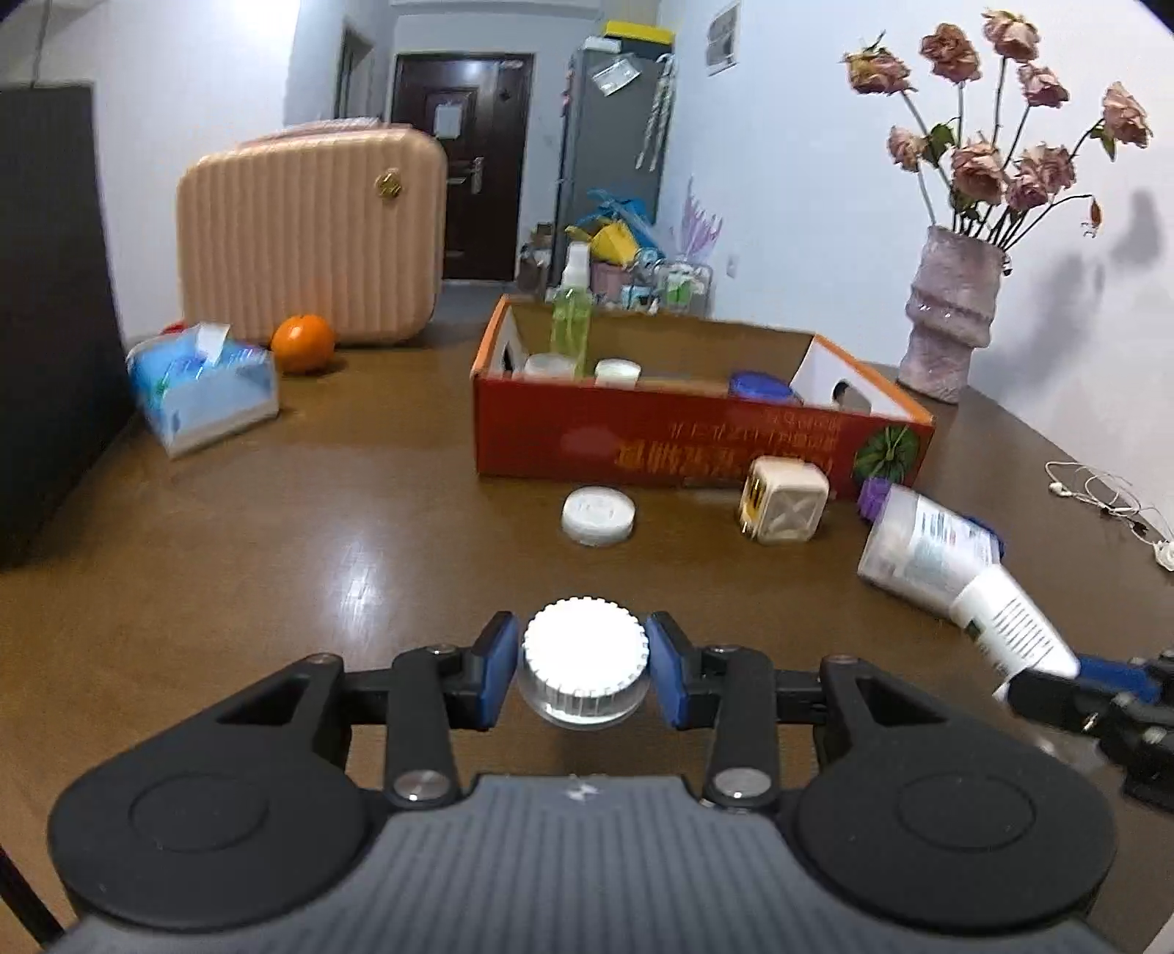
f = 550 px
| which farther the white round lid located at 598,516 or the pink suitcase | The pink suitcase. |
| the cream plug adapter/the green spray bottle farther from lens | The green spray bottle. |
| est. distance the white round lid located at 598,516 to the red cardboard box located at 698,437 | 8.3 centimeters. |
| sensor-to-tissue pack distance | 32.8 centimeters. |
